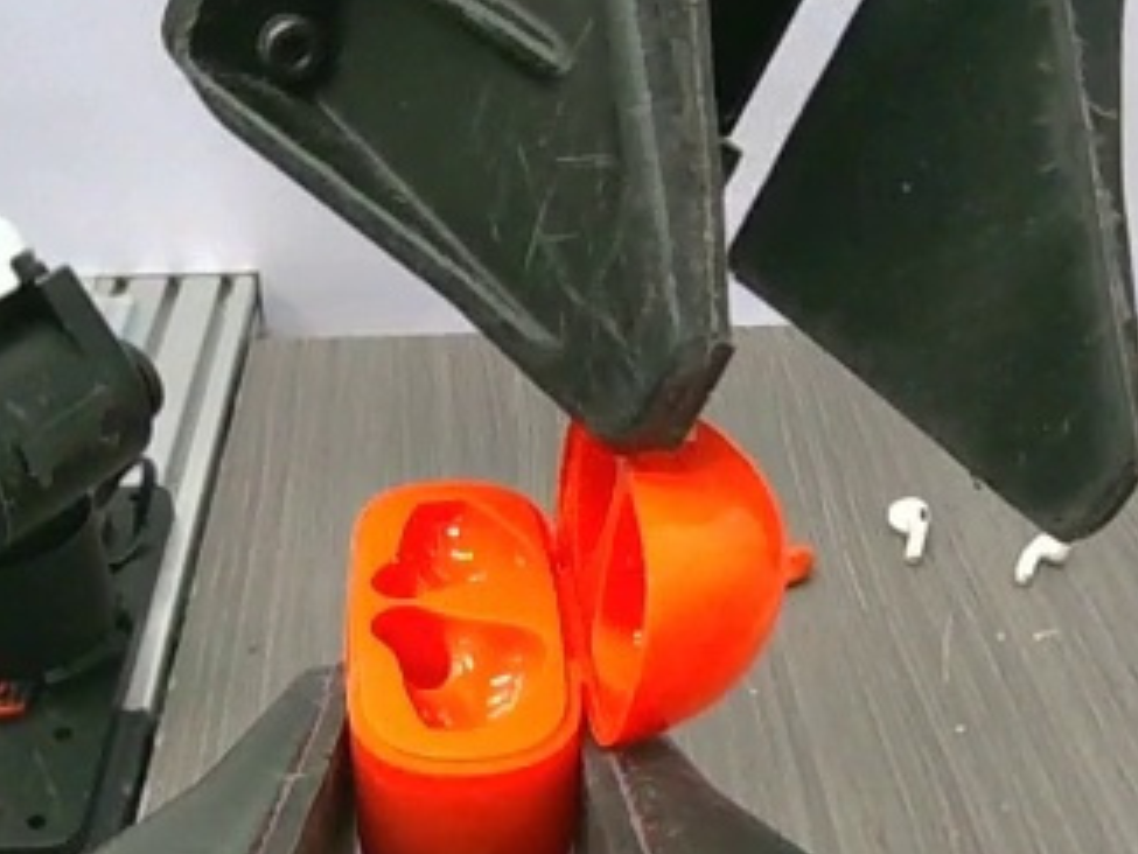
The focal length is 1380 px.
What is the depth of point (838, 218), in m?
0.183
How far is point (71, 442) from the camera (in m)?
0.433
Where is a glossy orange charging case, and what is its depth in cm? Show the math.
Position in the image: (512, 635)
Endpoints: (358, 805), (706, 426)
Apparent size = sqrt((706 - 358)^2 + (805 - 426)^2) = 515 px
Actual size ≈ 4.5 cm
Depth = focal length * actual size / apparent size = 1380 * 4.5 / 515 = 12.1 cm
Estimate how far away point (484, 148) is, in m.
0.131
